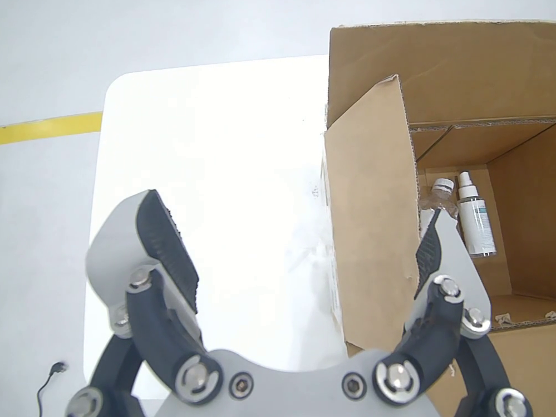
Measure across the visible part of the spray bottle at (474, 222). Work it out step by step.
Actual span ≈ 13.7 cm
Edges: (462, 172), (483, 256)
Apparent span = √((483 - 462)² + (256 - 172)²) = 87 px
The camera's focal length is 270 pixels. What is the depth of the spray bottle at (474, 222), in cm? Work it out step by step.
Distance from the camera = focal length · actual span / apparent span = 270 · 13.7 / 87 = 42.5 cm
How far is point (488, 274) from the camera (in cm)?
42.0
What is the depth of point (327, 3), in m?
1.306
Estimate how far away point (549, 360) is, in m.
0.238
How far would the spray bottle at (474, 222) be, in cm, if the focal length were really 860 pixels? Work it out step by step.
Distance from the camera = focal length · actual span / apparent span = 860 · 13.7 / 87 = 135.4 cm
